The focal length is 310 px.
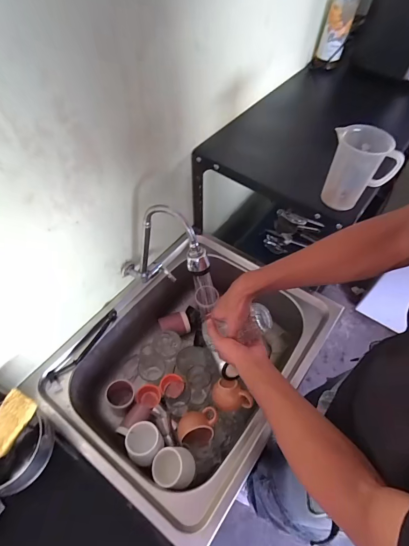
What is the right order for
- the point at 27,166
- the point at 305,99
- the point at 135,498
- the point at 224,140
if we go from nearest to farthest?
the point at 27,166 < the point at 135,498 < the point at 224,140 < the point at 305,99

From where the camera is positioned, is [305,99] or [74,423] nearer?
[74,423]

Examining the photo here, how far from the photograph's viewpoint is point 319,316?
0.782 m

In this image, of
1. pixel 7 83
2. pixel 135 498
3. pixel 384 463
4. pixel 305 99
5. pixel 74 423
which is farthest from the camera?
pixel 305 99

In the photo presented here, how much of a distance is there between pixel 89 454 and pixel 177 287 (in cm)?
48.3

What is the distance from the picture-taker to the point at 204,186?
1.496m

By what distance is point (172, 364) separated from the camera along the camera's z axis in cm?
87.9

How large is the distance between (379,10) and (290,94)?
13.55 inches

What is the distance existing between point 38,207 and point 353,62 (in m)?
1.073

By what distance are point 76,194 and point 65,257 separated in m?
0.130

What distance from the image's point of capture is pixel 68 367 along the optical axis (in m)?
0.687

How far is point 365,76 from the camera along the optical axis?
1.027 meters

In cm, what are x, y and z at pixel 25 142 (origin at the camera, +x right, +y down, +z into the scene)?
(-24.2, -17.4, 42.5)

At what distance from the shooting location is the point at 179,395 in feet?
2.595

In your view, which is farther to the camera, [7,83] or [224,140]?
[224,140]

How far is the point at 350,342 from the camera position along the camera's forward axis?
1.568 metres

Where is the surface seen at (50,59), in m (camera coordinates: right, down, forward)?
(-0.194, -0.268, 0.405)

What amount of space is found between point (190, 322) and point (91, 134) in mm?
578

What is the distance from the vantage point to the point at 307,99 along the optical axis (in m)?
1.003

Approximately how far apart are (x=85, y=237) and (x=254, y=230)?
644 mm

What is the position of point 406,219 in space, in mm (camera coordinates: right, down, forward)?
(254, -66, 403)

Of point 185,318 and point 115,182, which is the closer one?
point 115,182

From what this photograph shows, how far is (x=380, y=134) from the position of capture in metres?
0.610
